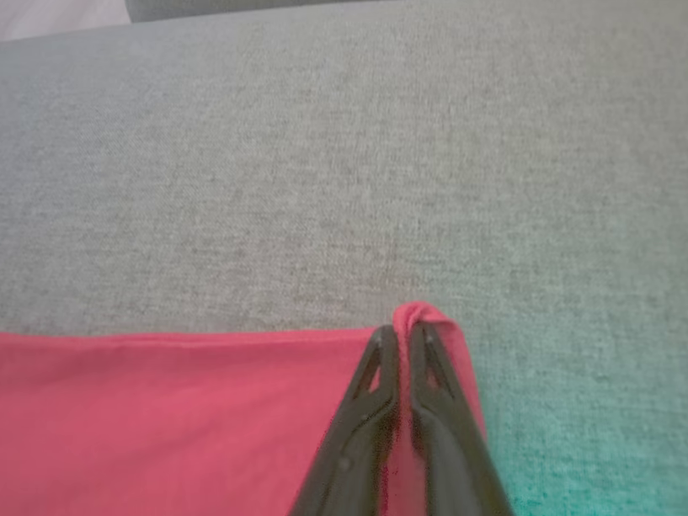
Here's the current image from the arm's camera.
which of point column 605, row 510 and point column 42, row 86 does the camera see from farther away
Point column 42, row 86
How much further away from here is point column 49, row 108 than point column 318, row 369? (Unit: millimetres)
96 mm
Is point column 679, row 248 at less than 230 mm from the camera?
Yes
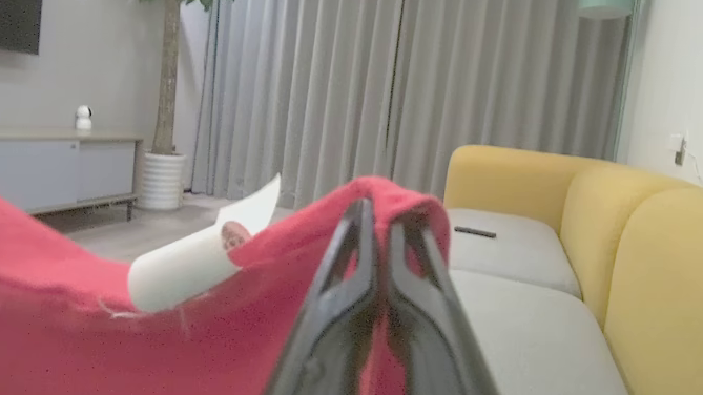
which of point column 642, row 233 and point column 498, row 81 does the camera see from farther away
Point column 498, row 81
How much further away from here is point column 464, row 140 than point column 515, row 283? (Unit: millimetres)
2244 mm
Is point column 199, row 195 at less than 9000 mm from the camera?
Yes
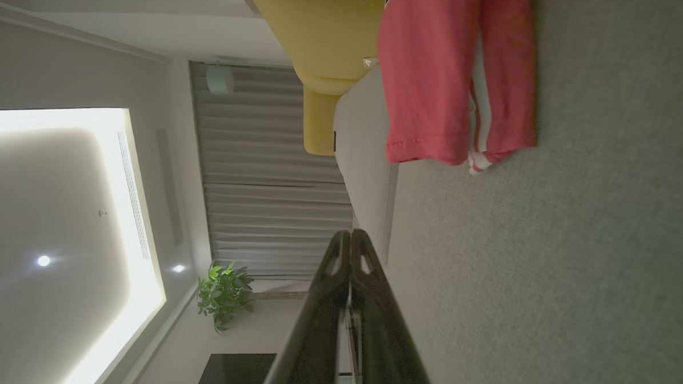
which of point column 651, row 205 and point column 570, row 80 does the camera see from farther away
Point column 570, row 80
Is point column 335, row 98 at less than 5000 mm from the camera?
Yes
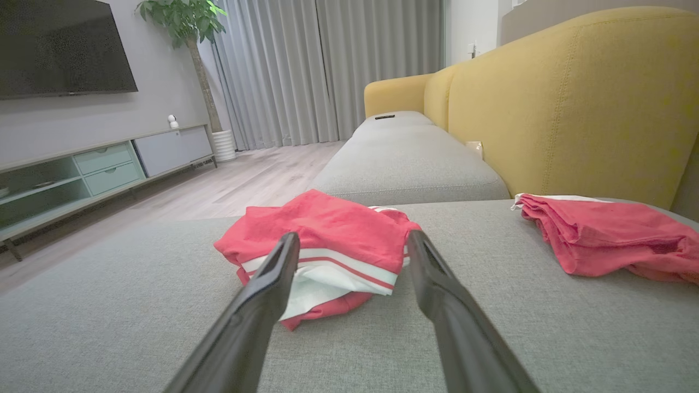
which of point column 177, row 236 and point column 167, row 60 does the camera see from farther away
Point column 167, row 60
Is point column 379, row 15 at less than 6000 mm from the camera?
Yes
